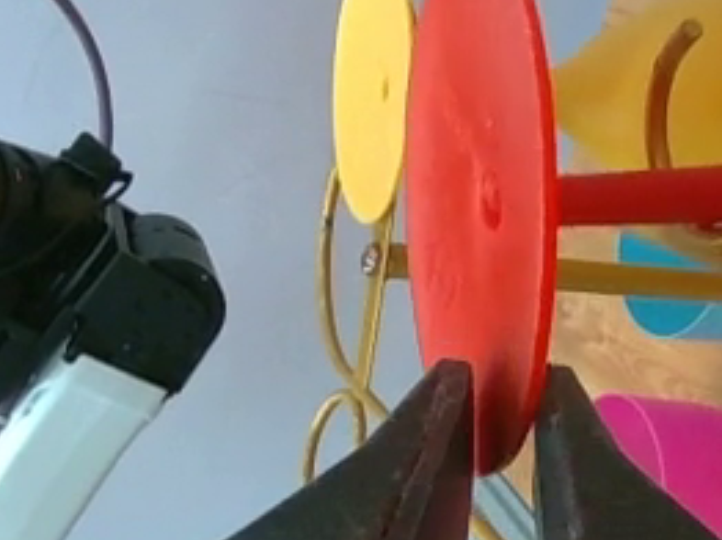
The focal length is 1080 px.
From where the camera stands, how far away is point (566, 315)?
0.863 meters

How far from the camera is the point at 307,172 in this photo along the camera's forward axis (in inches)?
35.90

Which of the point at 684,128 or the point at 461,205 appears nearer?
the point at 461,205

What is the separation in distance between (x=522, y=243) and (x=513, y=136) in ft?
0.045

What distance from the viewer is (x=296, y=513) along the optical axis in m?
0.095

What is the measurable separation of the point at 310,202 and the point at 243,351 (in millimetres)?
141

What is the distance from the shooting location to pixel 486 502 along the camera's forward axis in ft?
3.132

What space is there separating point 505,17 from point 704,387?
0.589 meters

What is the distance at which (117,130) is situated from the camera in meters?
0.862

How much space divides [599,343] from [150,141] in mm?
382

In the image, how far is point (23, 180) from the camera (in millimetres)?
488

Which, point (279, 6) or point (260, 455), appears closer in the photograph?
point (279, 6)

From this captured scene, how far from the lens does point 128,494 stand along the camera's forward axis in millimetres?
967

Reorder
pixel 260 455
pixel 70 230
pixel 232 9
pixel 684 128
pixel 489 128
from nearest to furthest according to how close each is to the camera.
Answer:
pixel 489 128 → pixel 684 128 → pixel 70 230 → pixel 232 9 → pixel 260 455

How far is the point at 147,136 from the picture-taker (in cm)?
87.0

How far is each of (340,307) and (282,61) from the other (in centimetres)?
21.9

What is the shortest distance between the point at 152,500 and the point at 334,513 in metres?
0.915

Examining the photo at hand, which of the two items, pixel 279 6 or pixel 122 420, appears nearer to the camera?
pixel 122 420

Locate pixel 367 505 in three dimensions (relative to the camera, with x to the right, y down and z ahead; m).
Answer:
(0.001, 0.021, 0.096)

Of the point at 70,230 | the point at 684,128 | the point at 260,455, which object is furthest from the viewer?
the point at 260,455

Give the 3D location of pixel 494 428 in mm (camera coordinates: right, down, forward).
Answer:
(18, 21, 140)

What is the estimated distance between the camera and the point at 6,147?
1.604 feet

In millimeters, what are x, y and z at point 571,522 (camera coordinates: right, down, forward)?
(18, 21, 89)
